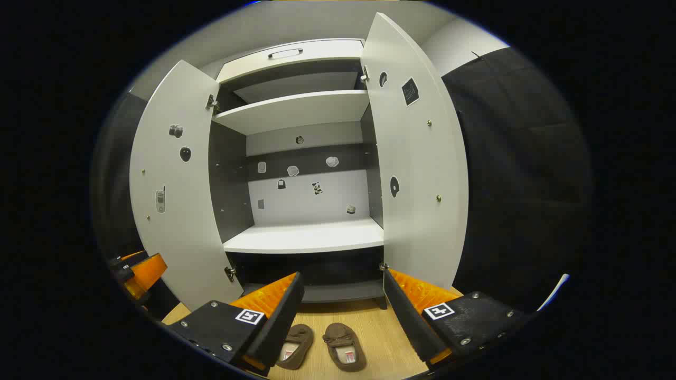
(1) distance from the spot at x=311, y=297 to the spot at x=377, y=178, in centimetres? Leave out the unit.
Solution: 50.6
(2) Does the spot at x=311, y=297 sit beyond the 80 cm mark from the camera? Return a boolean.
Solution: false
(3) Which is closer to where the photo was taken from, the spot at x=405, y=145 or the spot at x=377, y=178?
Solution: spot at x=405, y=145
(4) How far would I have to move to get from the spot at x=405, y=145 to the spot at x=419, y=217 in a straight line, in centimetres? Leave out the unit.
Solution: 13.4
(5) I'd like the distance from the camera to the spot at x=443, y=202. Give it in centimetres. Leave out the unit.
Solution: 17.4
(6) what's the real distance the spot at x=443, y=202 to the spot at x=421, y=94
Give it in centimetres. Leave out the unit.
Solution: 16.2
